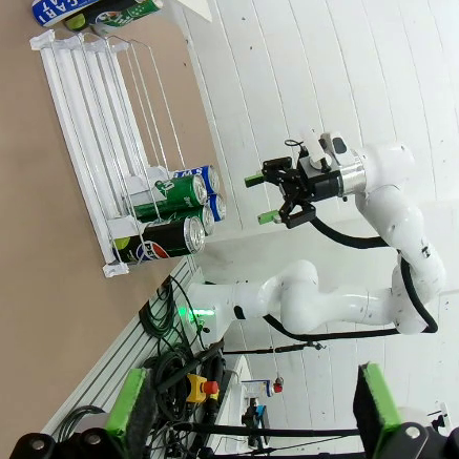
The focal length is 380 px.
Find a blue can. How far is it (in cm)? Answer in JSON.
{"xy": [216, 204], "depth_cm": 66.0}
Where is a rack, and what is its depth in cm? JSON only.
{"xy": [88, 67], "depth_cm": 56.7}
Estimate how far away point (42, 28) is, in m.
0.469
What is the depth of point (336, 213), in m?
1.923
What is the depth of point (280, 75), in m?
1.780
